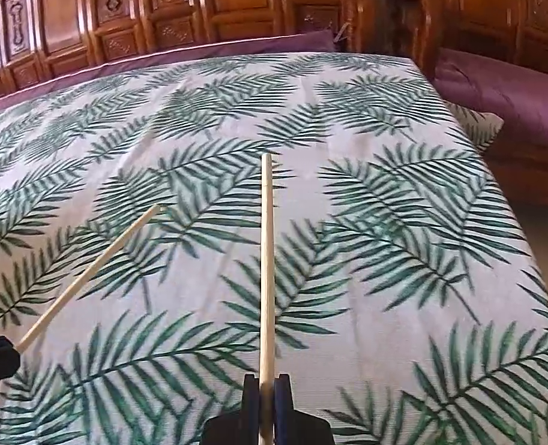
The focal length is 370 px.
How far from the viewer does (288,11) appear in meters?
1.089

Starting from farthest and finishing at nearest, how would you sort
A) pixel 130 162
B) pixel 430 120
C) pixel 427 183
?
pixel 430 120 > pixel 130 162 > pixel 427 183

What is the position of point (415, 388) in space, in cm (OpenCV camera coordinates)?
(7.5, 8.4, 17.0)

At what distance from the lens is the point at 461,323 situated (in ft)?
0.644

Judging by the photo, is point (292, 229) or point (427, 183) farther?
point (427, 183)

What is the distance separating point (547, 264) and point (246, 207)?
3.325ft

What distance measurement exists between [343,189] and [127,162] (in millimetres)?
218

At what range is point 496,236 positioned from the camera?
0.250 meters

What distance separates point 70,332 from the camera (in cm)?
21.0

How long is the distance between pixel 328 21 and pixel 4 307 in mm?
1194

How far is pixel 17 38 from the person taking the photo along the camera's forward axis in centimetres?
116.4

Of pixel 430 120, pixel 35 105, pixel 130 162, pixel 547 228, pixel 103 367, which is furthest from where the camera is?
pixel 547 228

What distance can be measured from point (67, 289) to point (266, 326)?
17.4 cm

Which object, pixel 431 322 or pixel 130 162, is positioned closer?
pixel 431 322

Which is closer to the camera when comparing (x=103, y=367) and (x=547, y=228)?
(x=103, y=367)

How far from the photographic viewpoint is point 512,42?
986mm

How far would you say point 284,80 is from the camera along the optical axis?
492 mm

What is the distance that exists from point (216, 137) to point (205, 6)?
3.277 feet

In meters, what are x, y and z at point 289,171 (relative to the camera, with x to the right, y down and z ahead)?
(0.013, -0.045, 0.319)

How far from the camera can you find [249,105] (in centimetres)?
43.2

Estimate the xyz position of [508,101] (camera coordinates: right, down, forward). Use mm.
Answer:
(504, -293, 665)

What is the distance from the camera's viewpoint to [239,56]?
0.605 m

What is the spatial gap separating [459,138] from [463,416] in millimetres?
300
